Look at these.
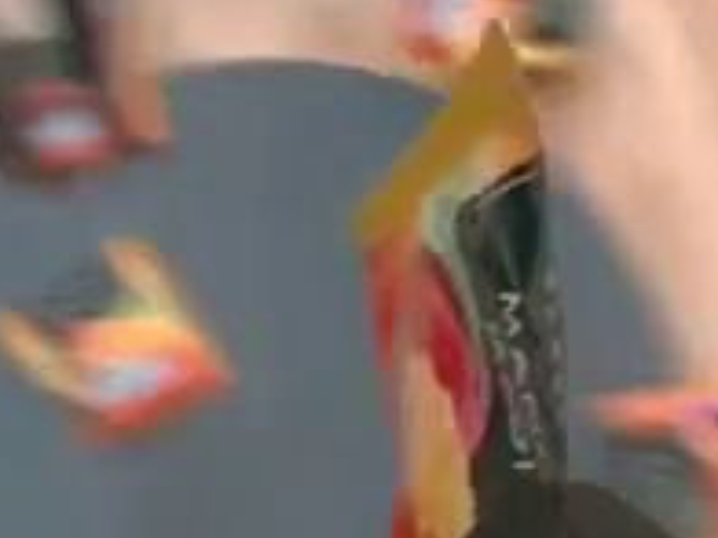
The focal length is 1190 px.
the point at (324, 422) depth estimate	435 mm
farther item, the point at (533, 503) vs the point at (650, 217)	the point at (650, 217)
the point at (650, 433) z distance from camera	402 mm
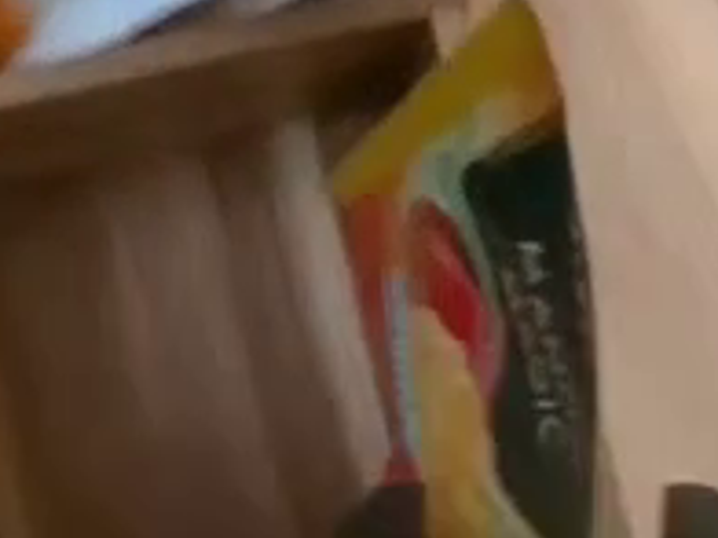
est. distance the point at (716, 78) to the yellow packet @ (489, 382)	91 mm
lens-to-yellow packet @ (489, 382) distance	122 mm
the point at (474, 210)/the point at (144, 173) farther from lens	the point at (144, 173)
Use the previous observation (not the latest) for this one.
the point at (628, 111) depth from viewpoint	462 mm
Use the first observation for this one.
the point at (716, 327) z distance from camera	417 mm
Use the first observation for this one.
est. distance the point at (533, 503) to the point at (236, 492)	346 mm
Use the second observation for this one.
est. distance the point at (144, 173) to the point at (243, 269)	20 mm
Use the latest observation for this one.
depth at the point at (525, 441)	117 mm
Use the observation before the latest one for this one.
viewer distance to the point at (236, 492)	433 mm
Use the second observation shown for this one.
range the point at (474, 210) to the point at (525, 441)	24 mm
